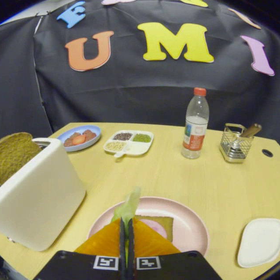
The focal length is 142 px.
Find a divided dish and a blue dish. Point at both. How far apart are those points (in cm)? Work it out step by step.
Divided dish: pixel (129, 142), depth ≈ 48.7 cm
Blue dish: pixel (79, 136), depth ≈ 53.4 cm
Gap in the image plane ≈ 20.4 cm
Depth gap = 53.4 - 48.7 = 4.7 cm
Total distance = √(gap in the image plane² + depth gap²) = √(20.4² + 4.7²) = 20.9 cm
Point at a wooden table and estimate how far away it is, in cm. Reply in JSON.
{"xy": [221, 184], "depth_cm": 30.6}
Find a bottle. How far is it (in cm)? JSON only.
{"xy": [195, 123], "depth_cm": 33.6}
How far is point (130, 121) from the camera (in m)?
0.79
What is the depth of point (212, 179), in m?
0.33
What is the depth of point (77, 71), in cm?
64.2
